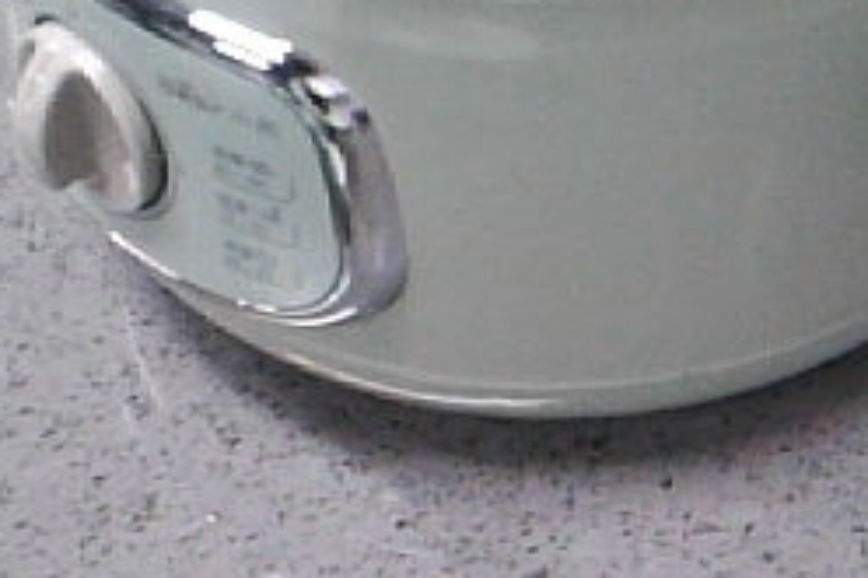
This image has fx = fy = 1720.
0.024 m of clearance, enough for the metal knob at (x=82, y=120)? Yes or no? no
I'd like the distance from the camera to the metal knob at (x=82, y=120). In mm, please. I'd estimate 324 mm.
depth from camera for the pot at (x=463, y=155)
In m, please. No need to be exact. About 0.29 m from the camera.
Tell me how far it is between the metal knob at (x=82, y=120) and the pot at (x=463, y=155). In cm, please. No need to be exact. Around 8 cm.
